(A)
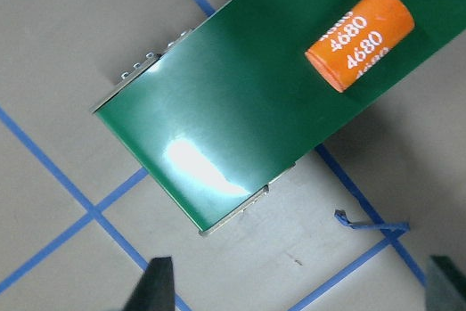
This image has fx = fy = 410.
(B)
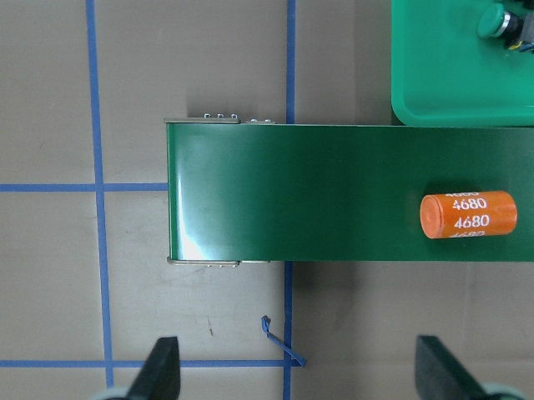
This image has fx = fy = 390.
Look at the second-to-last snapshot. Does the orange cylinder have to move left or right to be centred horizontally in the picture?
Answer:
Left.
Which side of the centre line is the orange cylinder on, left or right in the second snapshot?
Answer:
Right.
